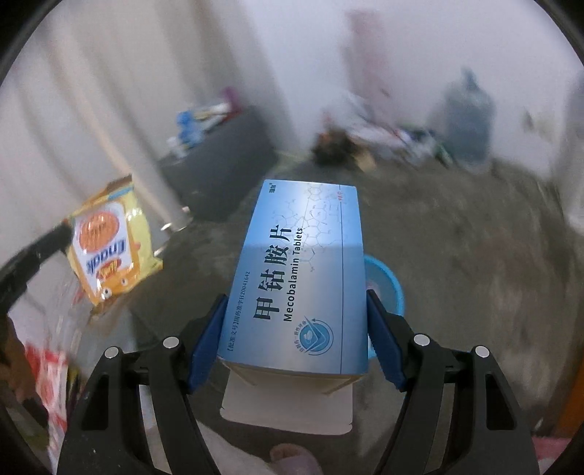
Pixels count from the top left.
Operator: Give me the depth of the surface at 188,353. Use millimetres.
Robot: roughly 65 millimetres
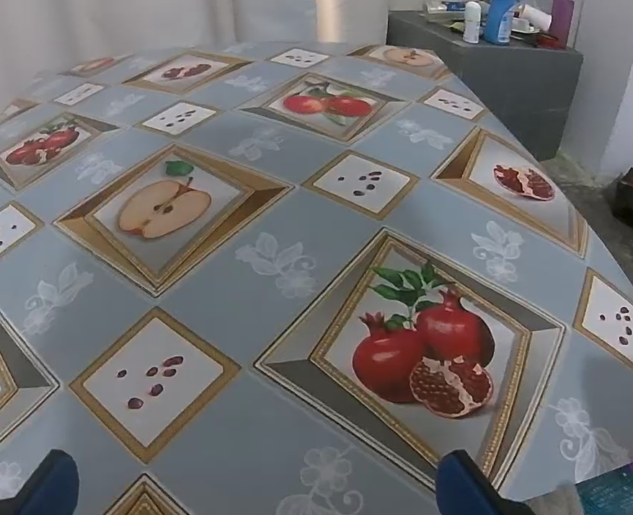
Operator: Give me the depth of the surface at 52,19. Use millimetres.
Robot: roughly 884 millimetres
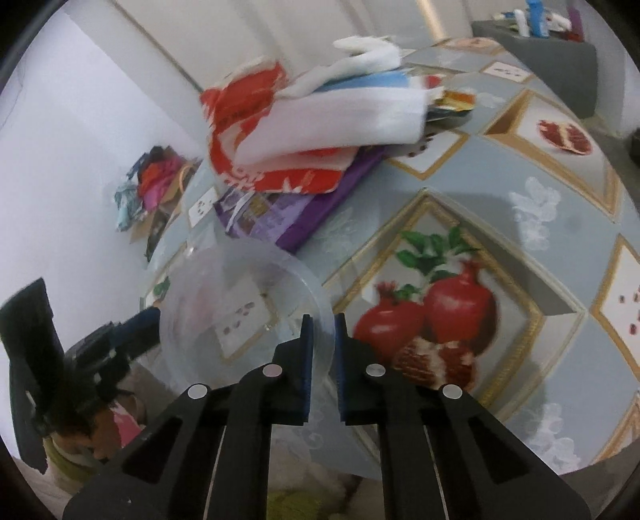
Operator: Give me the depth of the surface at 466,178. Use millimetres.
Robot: roughly 126 millimetres
